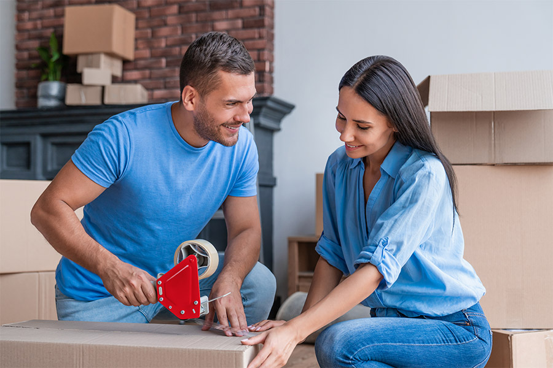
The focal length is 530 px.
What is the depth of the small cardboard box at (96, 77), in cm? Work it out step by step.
Edges: (81, 75), (112, 77)
True size ≈ 19.3 cm
Size in the image = sqrt((112 - 81)^2 + (77 - 75)^2) = 31 px
Depth = focal length * true size / size in the image = 530 * 19.3 / 31 = 330.0 cm
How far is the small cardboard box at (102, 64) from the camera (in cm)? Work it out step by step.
Edges: (77, 61), (122, 66)
True size ≈ 29.6 cm
Size in the image = sqrt((122 - 77)^2 + (66 - 61)^2) = 45 px
Depth = focal length * true size / size in the image = 530 * 29.6 / 45 = 348.6 cm
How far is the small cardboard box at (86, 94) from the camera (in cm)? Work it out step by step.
Edges: (65, 95), (102, 95)
True size ≈ 24.2 cm
Size in the image = 102 - 65 = 37 px
Depth = focal length * true size / size in the image = 530 * 24.2 / 37 = 346.6 cm
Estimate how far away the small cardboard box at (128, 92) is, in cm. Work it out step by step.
Edges: (103, 93), (148, 93)
True size ≈ 28.2 cm
Size in the image = 148 - 103 = 45 px
Depth = focal length * true size / size in the image = 530 * 28.2 / 45 = 332.1 cm
